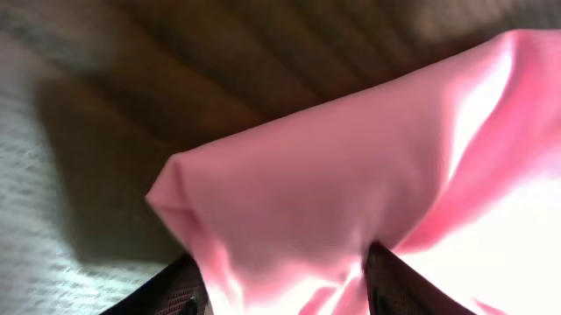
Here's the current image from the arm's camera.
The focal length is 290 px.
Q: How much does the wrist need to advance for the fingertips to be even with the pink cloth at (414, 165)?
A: 0.021m
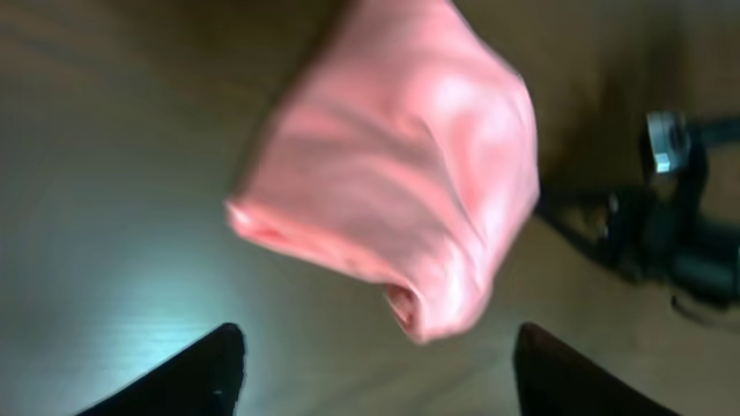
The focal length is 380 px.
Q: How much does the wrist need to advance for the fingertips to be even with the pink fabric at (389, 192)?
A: 0.108m
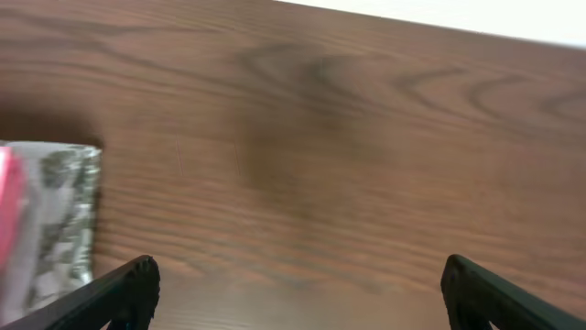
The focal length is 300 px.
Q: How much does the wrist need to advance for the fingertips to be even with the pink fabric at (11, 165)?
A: 0.126m
